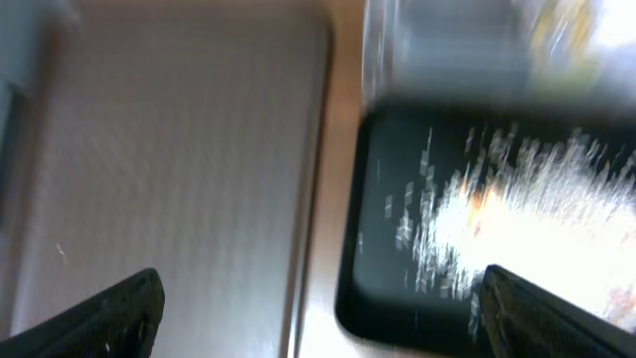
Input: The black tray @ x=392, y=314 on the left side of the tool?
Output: Nope.
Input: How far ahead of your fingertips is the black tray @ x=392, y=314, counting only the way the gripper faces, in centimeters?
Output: 12.6 centimeters.
